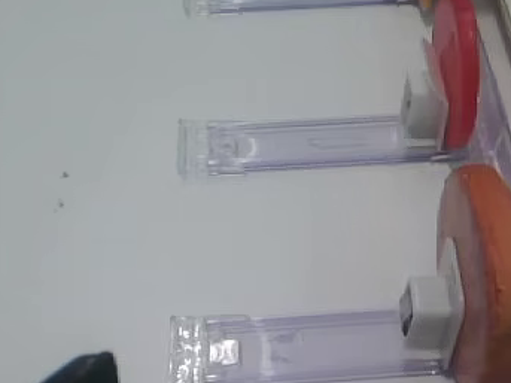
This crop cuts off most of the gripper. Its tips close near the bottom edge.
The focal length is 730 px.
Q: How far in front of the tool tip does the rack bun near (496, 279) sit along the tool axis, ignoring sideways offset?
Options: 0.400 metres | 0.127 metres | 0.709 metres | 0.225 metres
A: 0.127 metres
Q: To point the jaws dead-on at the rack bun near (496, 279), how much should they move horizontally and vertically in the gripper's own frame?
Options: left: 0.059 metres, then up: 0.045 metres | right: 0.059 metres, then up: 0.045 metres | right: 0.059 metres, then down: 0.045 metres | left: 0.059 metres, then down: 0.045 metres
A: right: 0.059 metres, then down: 0.045 metres
